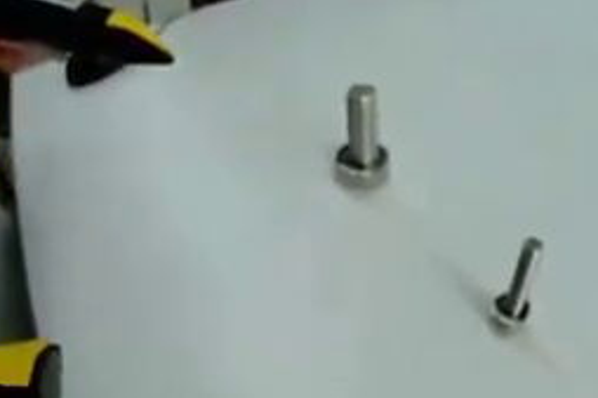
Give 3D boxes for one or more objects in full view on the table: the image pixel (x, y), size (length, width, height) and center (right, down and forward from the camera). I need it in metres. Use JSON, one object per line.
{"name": "silver metal bolt", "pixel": [512, 307], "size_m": [0.015, 0.010, 0.055], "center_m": [0.104, 0.047, 0.223]}

